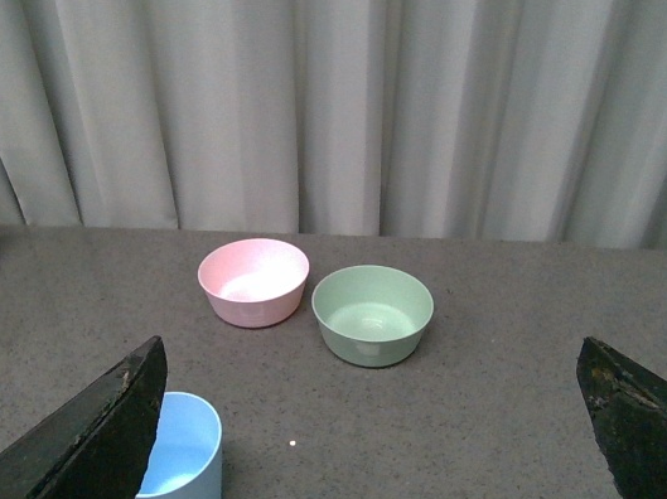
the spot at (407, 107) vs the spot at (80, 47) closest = spot at (80, 47)
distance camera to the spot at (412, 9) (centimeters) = 58.6
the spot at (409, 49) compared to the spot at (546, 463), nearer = spot at (546, 463)
